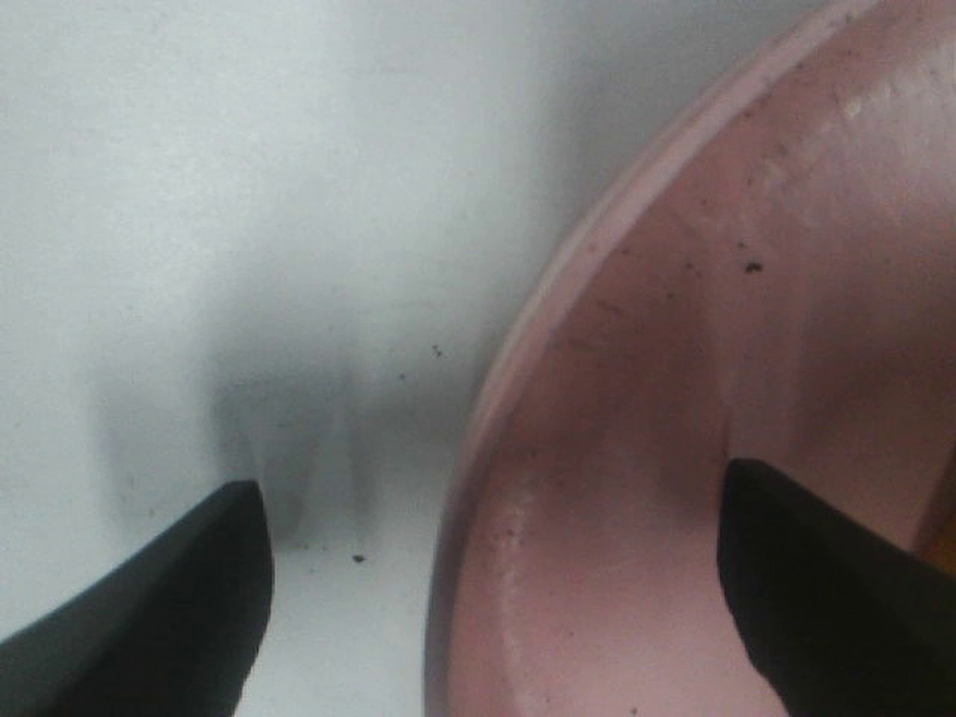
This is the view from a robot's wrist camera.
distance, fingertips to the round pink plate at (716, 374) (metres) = 0.04
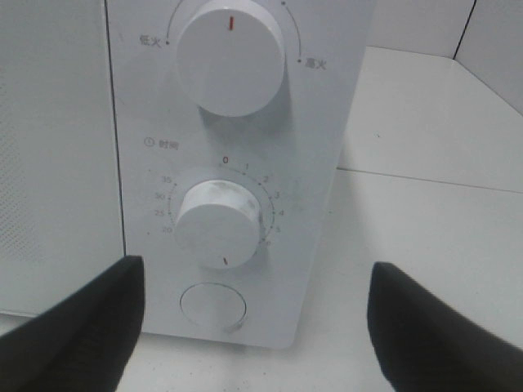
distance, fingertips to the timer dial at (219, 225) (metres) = 0.06
